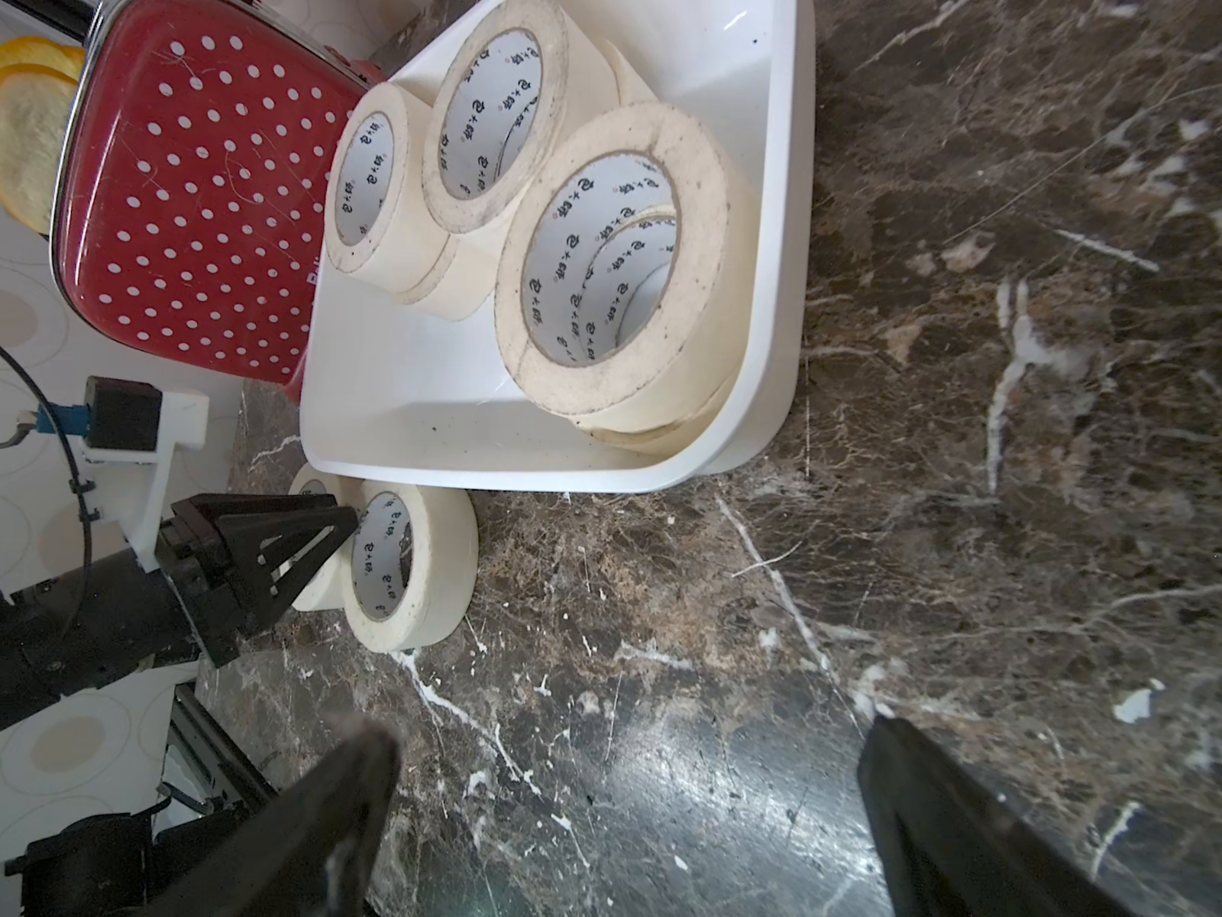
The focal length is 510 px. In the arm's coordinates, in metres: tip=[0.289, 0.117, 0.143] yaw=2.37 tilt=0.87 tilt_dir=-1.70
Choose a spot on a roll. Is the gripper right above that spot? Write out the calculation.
Roll: at (622, 294)
Going straight down, the gripper lands at: (836, 652)
Gap right in the image ≈ -0.095 m
Gap up in the image ≈ 0.163 m
Image right, in the arm's axes = (cos(yaw), sin(yaw)) = (cos(2.37), sin(2.37)) = (-0.717, 0.697)
Image up, in the arm's axes = (-sin(yaw), cos(yaw)) = (-0.697, -0.717)
Move = gap right × image right + gap up × image up = -0.095 × (-0.717, 0.697) + 0.163 × (-0.697, -0.717) = (-0.045, -0.183) m
Target = tip + move = (0.289, 0.117) + (-0.045, -0.183) = (0.244, -0.066) m
Distance to move = √((-0.045)² + (-0.183)²) = 0.188 m
Lined up (within 0.02 m)? 0.188 ≥ 0.02, so no
